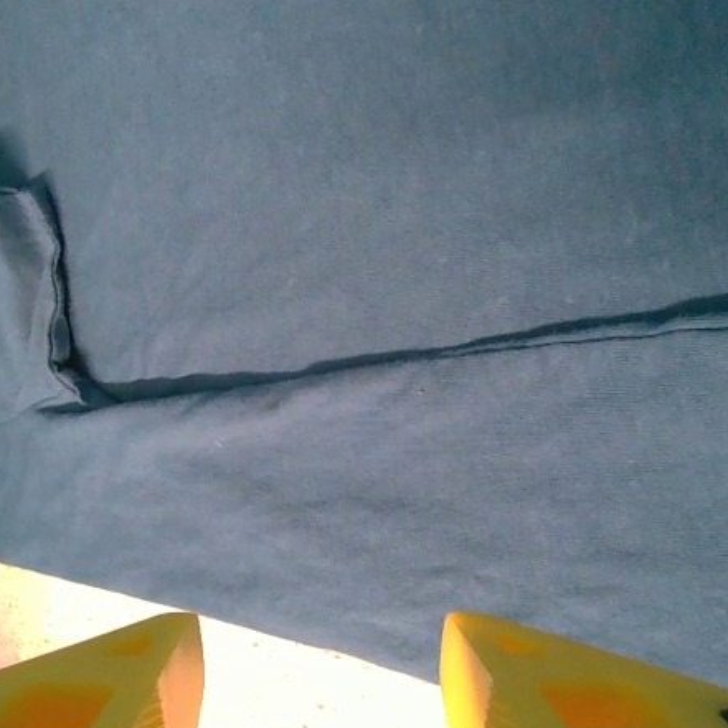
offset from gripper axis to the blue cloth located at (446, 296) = Right: 0.036 meters, then up: 0.019 meters
